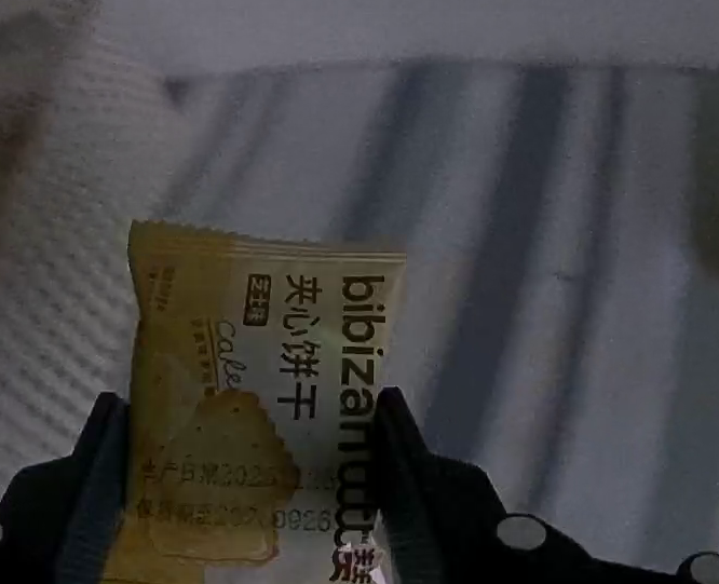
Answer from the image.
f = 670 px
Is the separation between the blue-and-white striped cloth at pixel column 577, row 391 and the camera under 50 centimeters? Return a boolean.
True

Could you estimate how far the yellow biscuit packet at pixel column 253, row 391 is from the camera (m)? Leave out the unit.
0.110

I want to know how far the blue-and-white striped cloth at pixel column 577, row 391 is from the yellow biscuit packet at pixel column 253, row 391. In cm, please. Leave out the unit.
17.3

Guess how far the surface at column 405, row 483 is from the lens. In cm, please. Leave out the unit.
9.5

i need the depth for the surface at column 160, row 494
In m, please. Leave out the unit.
0.103

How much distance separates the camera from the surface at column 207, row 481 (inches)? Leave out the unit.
4.1

